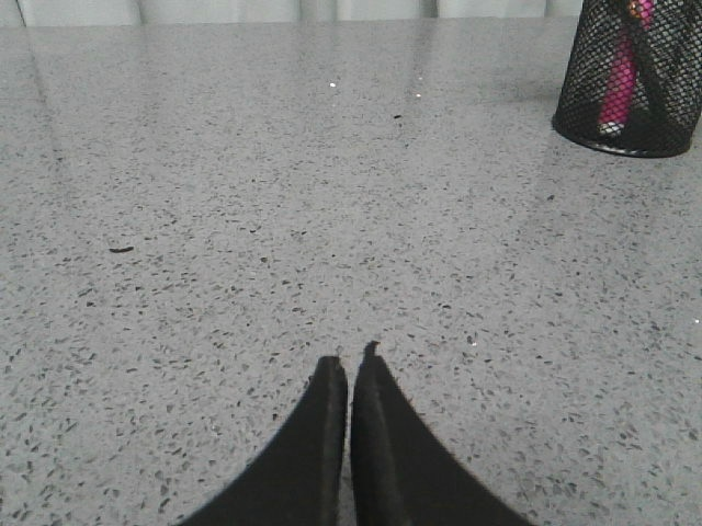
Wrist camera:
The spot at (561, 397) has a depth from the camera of 16.5 centimetres.
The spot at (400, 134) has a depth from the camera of 33.2 centimetres.
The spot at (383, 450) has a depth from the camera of 7.3 centimetres.
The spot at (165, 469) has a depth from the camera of 14.3 centimetres.
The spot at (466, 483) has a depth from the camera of 6.6 centimetres.
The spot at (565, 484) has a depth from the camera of 14.1 centimetres.
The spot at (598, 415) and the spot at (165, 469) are 12.3 centimetres apart.
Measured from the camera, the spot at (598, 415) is 15.9 centimetres away.
